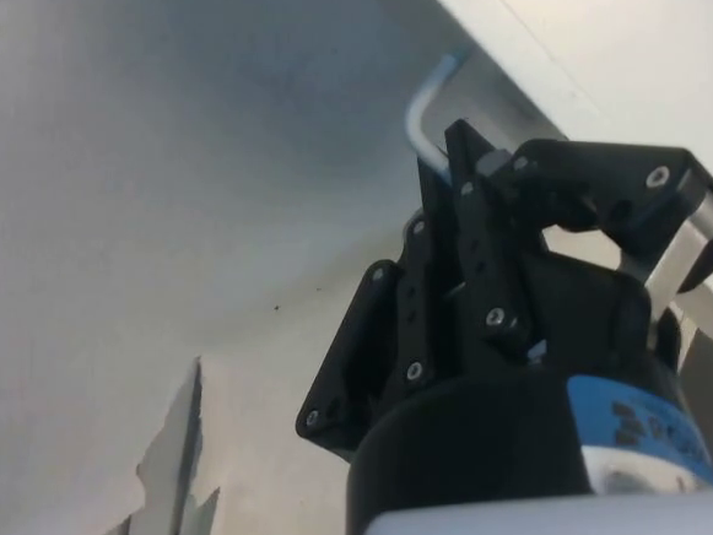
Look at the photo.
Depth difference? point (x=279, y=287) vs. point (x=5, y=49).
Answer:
9.5 cm.
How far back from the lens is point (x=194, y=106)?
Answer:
48.8 cm.
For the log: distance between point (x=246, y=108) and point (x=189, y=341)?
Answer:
17.5 cm.
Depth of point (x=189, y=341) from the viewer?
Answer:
54.7 cm.
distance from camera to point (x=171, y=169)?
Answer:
50.0 cm.
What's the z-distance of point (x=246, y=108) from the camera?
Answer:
49.6 cm.
